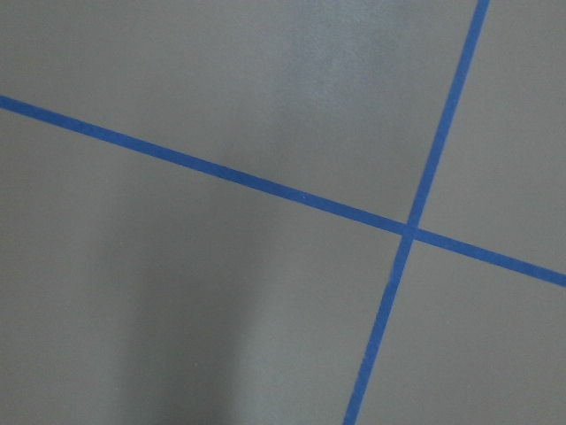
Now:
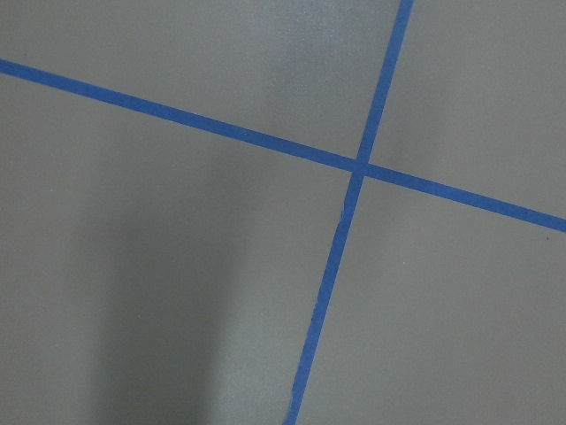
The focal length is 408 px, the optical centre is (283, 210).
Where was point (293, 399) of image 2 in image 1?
out of view
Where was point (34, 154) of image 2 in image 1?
[108, 207]
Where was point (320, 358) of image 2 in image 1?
[366, 410]
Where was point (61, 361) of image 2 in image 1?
[122, 403]
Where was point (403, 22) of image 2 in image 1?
[454, 98]
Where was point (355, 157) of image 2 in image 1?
[405, 221]
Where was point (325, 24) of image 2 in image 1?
[381, 98]
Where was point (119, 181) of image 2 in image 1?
[186, 235]
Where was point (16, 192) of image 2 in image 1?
[90, 242]
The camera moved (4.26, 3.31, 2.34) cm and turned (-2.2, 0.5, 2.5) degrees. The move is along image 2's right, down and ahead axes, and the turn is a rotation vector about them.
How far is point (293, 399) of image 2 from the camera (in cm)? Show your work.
In image 1: out of view, so can't triangulate
Depth ≈ 31.8 cm
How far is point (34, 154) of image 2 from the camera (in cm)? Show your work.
In image 1: (108, 207)
Lens distortion: small
Without the rotation = (108, 207) rotated by (2.2, -0.5, -2.5) degrees = (103, 199)
Parallax in x = 103 − 34 = 69 px
Pixels from centre = 103 − 283 = -180 px
Depth = (focal length × move right − pixels from centre × move ahead) / parallax = (408 × 4.26 − (-180) × 2.34) / 69 = (1738.08 − (-421.2)) / 69 = 2159.28 / 69 = 31.3 cm
